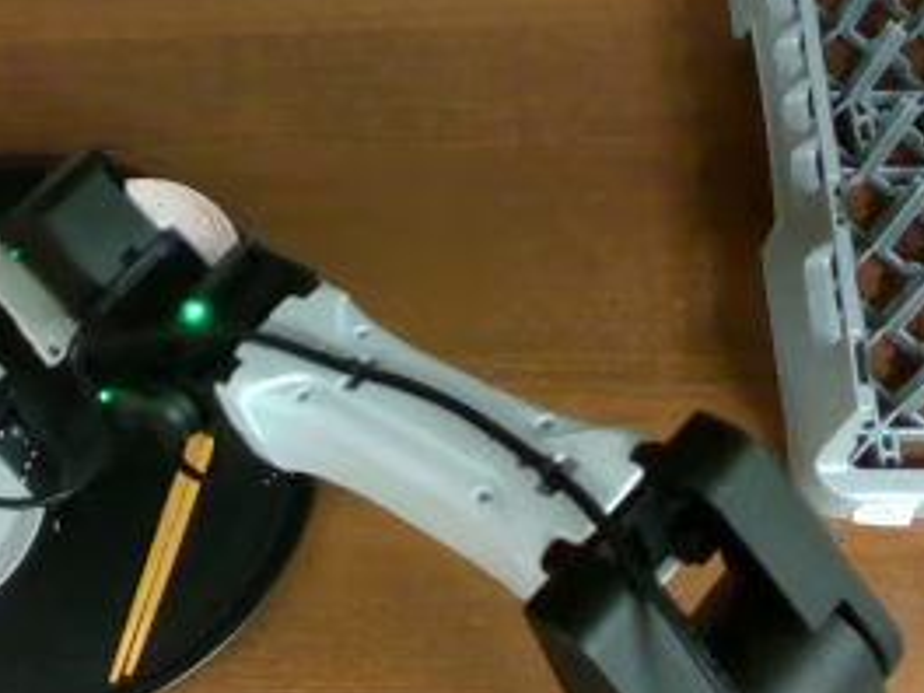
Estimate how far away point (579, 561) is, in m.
0.491
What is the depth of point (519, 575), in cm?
52.8
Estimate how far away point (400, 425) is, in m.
0.564
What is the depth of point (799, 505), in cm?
50.3
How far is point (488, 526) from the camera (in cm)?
52.6
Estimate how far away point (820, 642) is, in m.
0.513
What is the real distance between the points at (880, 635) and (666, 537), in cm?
7.4
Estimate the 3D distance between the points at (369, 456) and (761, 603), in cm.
14.2
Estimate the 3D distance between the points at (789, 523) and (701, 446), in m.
0.037
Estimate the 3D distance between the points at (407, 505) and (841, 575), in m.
0.152
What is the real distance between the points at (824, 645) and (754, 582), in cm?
3.1
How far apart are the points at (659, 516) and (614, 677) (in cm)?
6.5
